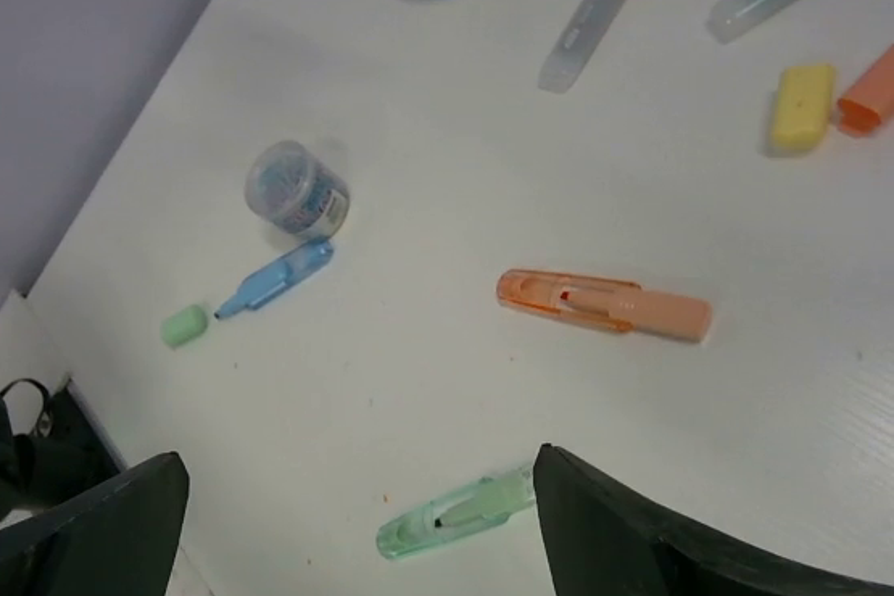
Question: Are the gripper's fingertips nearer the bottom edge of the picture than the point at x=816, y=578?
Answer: No.

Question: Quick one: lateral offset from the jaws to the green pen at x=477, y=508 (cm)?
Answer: It's 6.0 cm to the right.

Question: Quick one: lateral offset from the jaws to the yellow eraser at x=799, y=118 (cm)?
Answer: It's 21.0 cm to the right.

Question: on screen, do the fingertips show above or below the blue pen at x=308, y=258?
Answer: In the frame, the fingertips are below the blue pen at x=308, y=258.

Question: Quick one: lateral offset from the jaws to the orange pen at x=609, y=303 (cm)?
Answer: It's 12.8 cm to the right.

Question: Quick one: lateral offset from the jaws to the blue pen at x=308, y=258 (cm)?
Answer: It's 4.8 cm to the left.

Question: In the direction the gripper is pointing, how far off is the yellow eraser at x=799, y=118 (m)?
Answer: I'd say 0.213 m.

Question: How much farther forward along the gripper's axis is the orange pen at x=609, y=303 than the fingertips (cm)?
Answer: Approximately 16.9 cm.

